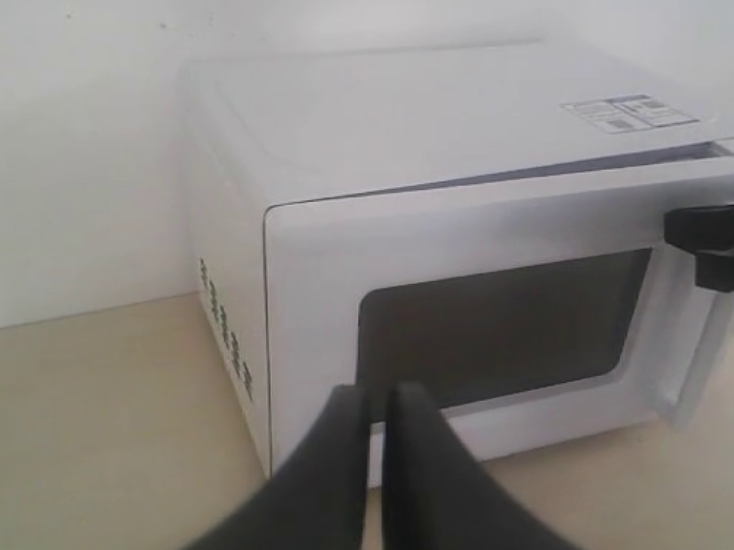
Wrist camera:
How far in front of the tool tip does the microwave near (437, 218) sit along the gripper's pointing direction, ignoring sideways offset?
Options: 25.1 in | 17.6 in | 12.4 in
12.4 in
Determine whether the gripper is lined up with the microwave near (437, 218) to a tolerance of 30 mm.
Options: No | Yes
No
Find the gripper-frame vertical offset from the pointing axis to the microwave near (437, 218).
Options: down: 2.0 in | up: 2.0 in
down: 2.0 in
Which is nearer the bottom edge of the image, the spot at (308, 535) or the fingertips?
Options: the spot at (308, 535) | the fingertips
the spot at (308, 535)
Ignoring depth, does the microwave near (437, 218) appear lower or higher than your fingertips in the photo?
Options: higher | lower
higher
